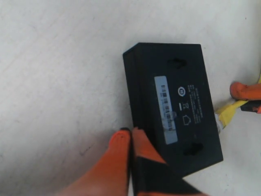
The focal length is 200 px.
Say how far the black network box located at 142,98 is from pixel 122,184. I get 57 mm.
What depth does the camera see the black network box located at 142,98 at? Somewhere near 115 mm.
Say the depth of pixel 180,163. The camera is 112 mm from pixel 180,163.
